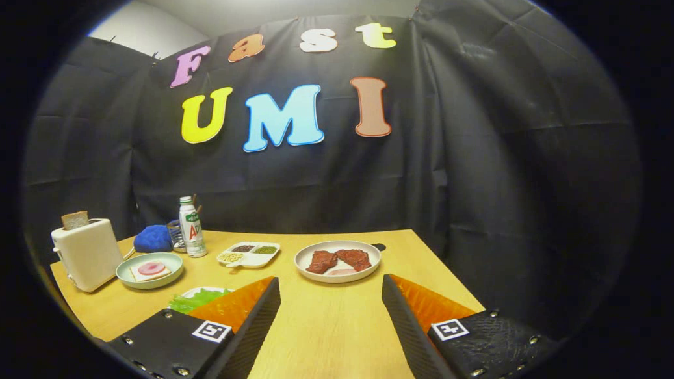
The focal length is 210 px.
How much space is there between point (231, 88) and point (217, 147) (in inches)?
11.20

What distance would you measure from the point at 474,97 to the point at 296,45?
2.265ft

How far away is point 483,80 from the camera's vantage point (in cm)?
47.3

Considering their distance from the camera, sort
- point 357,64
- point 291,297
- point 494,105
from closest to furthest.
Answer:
point 291,297, point 494,105, point 357,64

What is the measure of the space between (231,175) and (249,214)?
6.89 inches

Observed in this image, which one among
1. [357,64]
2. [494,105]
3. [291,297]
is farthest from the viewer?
[357,64]

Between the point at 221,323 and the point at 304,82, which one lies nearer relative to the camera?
the point at 221,323

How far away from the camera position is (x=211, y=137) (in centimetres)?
69.3

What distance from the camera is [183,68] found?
0.702 metres

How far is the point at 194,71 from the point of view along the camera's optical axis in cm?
70.0

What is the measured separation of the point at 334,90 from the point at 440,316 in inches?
28.92

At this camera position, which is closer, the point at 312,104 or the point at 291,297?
the point at 291,297

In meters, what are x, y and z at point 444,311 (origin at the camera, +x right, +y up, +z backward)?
(0.053, -0.068, -0.078)

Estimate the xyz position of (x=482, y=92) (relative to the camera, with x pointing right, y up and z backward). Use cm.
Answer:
(46.8, 36.1, -49.5)

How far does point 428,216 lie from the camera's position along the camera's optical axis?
0.642 m

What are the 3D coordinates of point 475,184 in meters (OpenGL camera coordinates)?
(0.419, 0.021, -0.548)

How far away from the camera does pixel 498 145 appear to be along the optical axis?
505 millimetres

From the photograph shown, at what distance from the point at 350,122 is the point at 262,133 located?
298mm

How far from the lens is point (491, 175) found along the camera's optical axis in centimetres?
51.6

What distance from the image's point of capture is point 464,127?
21.84 inches

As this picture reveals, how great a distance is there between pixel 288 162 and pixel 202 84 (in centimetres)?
62.5

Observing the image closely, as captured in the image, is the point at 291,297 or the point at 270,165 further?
the point at 270,165

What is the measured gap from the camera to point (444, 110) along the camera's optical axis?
58.4cm
